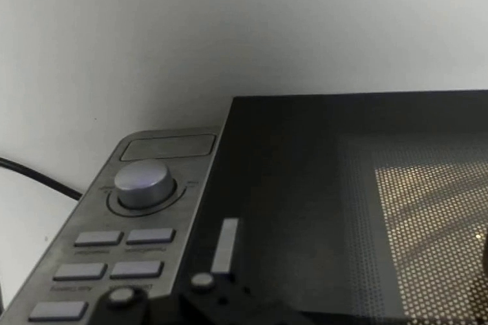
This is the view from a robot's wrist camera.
A gripper closing on the round knob at x=145, y=183 needs an opening of about 2.9 centimeters.
